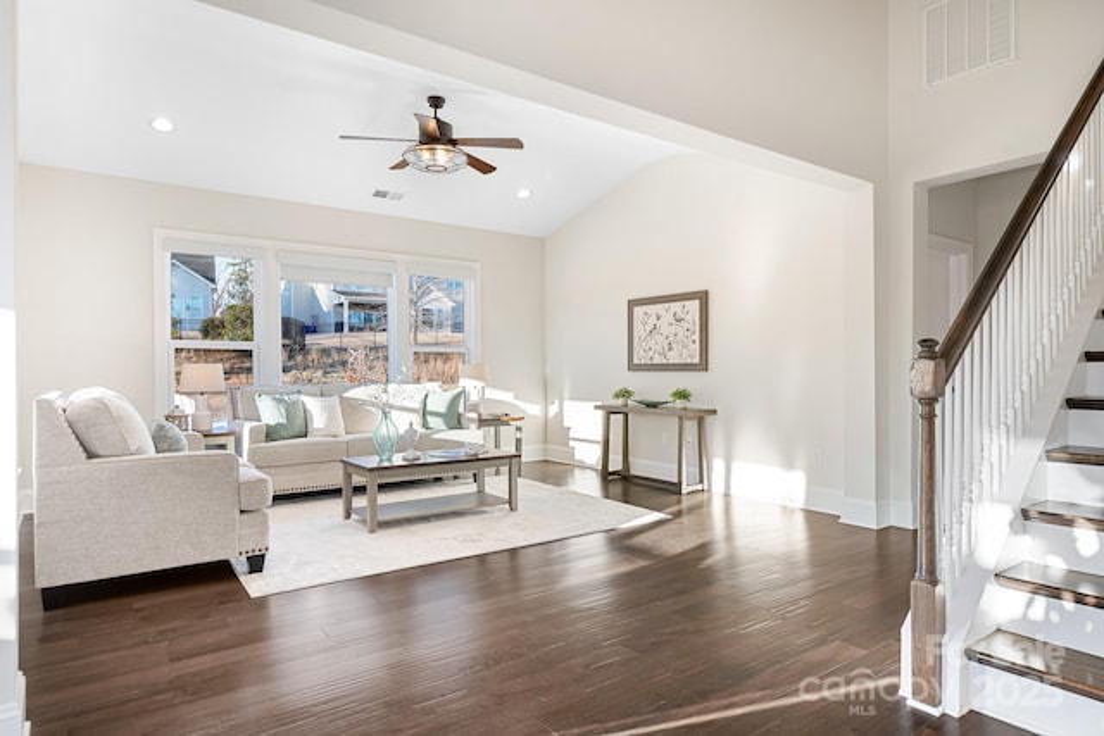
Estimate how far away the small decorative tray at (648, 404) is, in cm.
628.1
